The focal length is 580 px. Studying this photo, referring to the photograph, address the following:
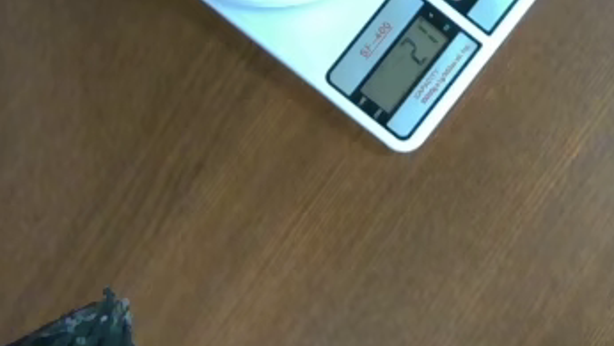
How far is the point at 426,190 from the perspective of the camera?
1.031ft

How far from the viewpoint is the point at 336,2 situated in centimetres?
30.6

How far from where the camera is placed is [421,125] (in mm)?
302

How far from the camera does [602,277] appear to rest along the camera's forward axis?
11.47 inches

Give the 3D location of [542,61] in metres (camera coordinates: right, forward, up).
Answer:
(0.131, 0.303, 0.062)

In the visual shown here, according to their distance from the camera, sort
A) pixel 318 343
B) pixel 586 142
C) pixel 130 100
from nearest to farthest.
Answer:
pixel 586 142, pixel 318 343, pixel 130 100

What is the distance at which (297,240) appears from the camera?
32.9 centimetres

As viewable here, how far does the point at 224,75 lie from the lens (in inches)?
13.51

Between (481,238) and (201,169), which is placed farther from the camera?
(201,169)

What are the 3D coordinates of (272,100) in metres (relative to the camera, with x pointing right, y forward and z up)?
(-0.018, 0.336, 0.042)

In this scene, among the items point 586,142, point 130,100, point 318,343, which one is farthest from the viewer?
point 130,100

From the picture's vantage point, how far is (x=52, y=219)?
1.187ft

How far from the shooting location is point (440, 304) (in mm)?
310

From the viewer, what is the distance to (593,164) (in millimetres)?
294

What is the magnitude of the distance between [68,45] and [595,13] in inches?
12.14

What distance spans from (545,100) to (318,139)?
0.129 meters

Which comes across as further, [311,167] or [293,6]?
[311,167]

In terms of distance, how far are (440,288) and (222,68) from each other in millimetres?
176

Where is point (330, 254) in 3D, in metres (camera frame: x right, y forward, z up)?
(0.014, 0.325, -0.045)

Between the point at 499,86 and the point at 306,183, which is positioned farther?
the point at 306,183

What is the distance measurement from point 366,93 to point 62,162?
184mm

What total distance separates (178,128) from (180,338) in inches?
4.61

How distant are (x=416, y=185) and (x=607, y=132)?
0.361 ft
